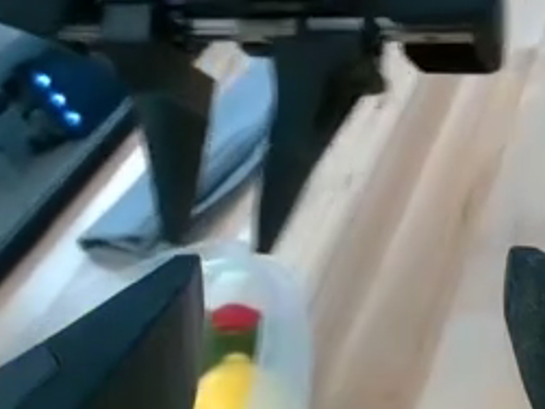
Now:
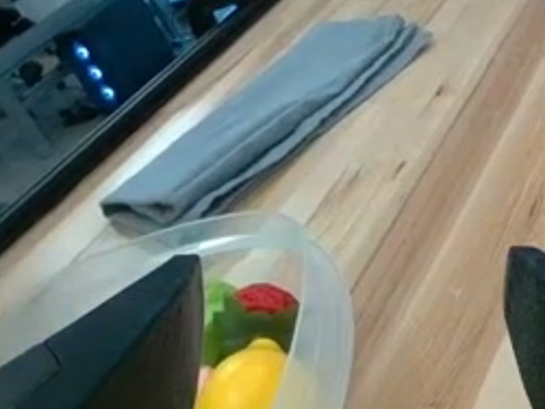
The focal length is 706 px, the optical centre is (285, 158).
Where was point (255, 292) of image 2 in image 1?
[226, 312]
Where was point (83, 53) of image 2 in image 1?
[44, 80]
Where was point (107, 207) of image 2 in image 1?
[84, 243]
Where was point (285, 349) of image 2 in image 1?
[254, 360]
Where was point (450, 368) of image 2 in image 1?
[402, 360]
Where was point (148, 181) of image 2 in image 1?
[120, 215]
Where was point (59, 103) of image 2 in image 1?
[26, 133]
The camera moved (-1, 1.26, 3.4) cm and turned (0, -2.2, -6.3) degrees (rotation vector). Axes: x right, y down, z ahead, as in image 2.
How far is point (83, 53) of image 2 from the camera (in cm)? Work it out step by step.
Match in image 1: (44, 80)
Lens distortion: small
Without the rotation = (44, 80) rotated by (0, 2.2, 6.3) degrees = (84, 57)
Disparity in y = 57 − 53 = 4 px, too small to triangulate
Estimated depth ≈ 340.8 cm
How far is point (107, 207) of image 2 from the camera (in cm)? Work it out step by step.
Match in image 1: (84, 243)
Lens distortion: small
Without the rotation = (84, 243) rotated by (0, 2.2, 6.3) degrees = (105, 221)
Disparity in y = 221 − 207 = 14 px
Pixels from centre = 221 − 158 = 63 px
Depth = (focal length × move down − pixels from centre × move ahead) / disparity = (706 × 1.26 − 63 × 3.4) / 14 = (889.56 − 214.2) / 14 = 675.36 / 14 = 48.2 cm
